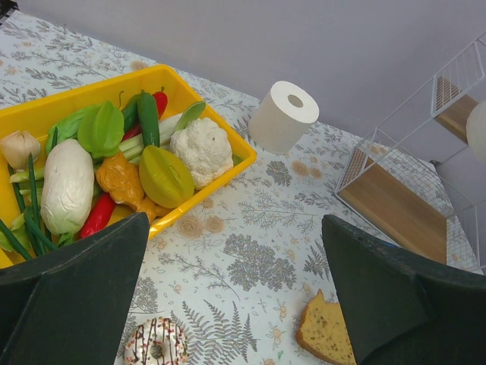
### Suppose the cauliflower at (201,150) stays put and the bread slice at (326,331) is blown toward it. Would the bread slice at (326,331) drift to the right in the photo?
No

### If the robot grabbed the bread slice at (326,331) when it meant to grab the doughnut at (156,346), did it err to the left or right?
Right

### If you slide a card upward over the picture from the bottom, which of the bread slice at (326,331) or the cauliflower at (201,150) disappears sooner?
The bread slice

